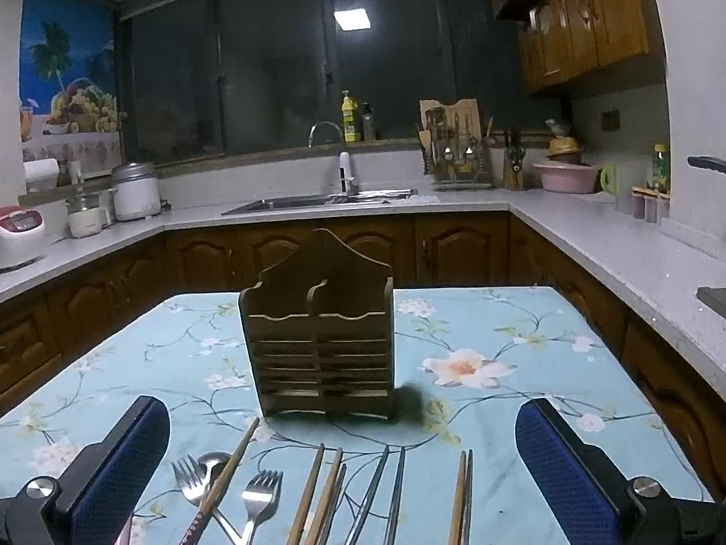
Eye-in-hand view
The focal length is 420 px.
The wooden utensil holder seen at (315,314) is roughly 5.6 in across.
Given the wooden utensil holder seen at (315,314) and the slender metal chopstick seen at (397,487), the farther one from the lens is the wooden utensil holder.
